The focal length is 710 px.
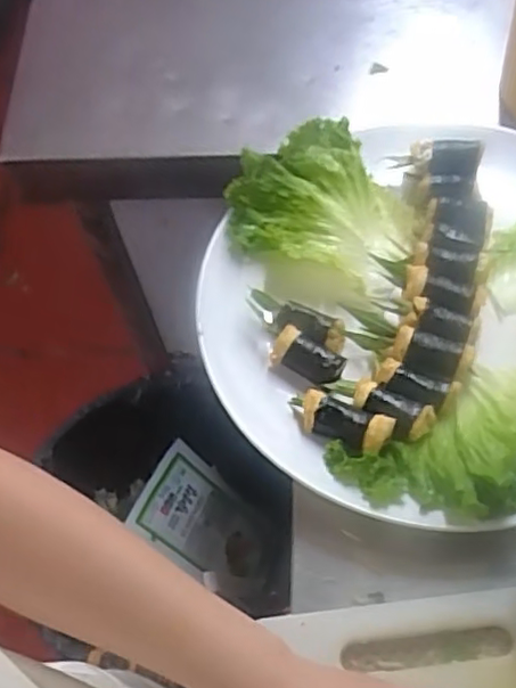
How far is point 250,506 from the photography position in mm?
1066

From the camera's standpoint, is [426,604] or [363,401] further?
[363,401]

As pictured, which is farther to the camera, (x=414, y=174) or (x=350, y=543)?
(x=414, y=174)

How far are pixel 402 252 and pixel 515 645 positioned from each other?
0.302 m

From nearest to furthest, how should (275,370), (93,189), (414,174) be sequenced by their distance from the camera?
(275,370) → (414,174) → (93,189)

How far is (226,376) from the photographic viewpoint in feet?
1.663

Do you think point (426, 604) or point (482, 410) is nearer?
point (426, 604)

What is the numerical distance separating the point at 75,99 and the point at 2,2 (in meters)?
1.557

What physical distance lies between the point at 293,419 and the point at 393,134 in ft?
0.809

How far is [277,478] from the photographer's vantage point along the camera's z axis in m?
1.052

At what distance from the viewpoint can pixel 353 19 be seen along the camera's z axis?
2.628 feet

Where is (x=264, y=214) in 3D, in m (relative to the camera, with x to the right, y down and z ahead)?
(0.009, -0.091, 0.573)

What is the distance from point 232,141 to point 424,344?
1.050ft

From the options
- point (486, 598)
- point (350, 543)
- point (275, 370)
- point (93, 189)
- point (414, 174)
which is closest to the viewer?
point (486, 598)

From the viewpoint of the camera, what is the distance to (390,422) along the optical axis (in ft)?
1.505

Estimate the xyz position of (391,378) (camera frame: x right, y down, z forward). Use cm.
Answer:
(9.3, 2.6, 48.8)

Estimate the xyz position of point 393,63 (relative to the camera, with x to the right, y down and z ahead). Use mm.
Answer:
(139, -266, 772)

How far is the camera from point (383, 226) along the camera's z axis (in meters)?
0.569

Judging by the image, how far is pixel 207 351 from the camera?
0.511 m

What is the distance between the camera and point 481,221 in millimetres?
551

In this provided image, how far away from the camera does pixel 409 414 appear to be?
0.468m

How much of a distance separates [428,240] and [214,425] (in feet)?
1.729

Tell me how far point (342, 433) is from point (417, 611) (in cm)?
12.5
